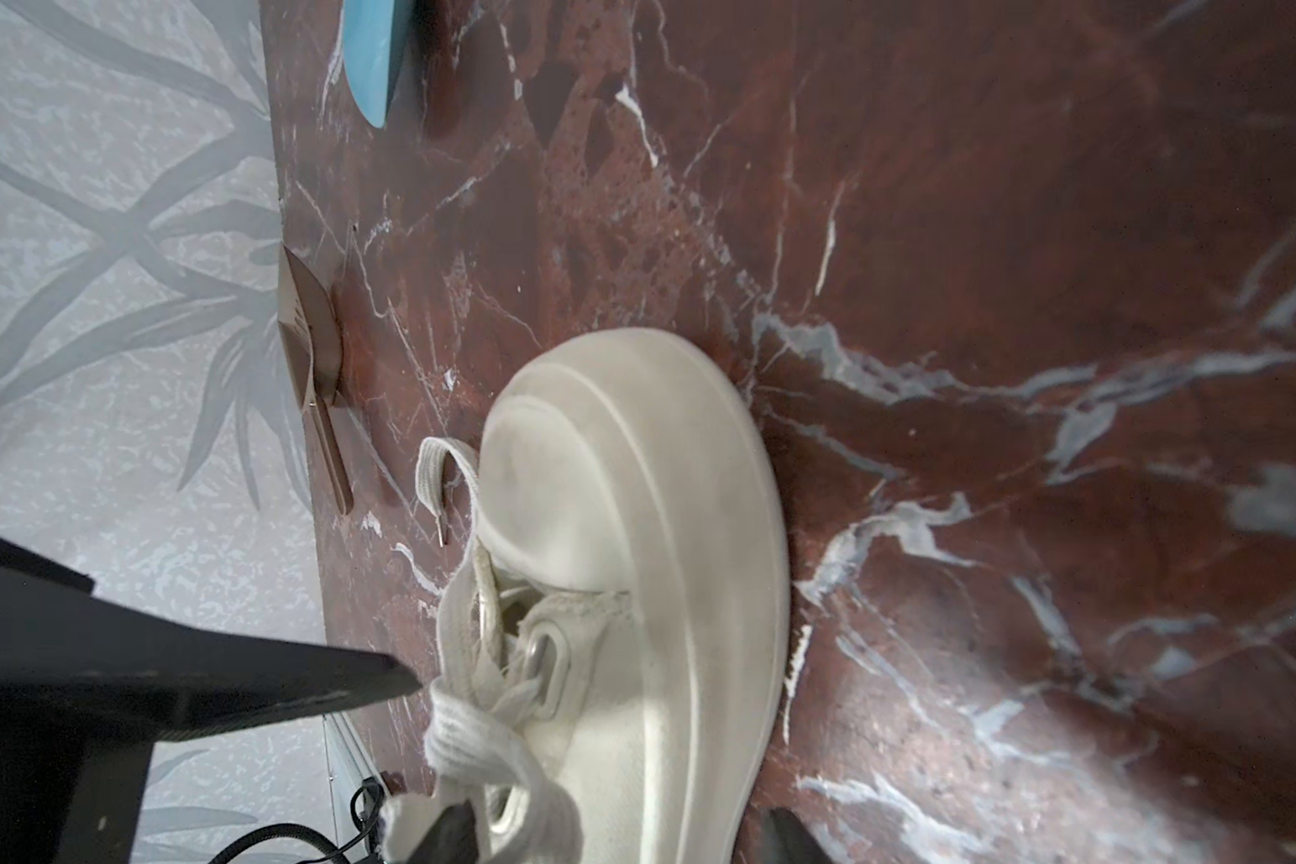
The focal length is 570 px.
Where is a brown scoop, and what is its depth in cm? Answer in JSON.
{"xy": [313, 348], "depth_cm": 40.8}
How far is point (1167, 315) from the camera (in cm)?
8.2
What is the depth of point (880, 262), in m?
0.11
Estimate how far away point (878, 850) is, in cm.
12.9
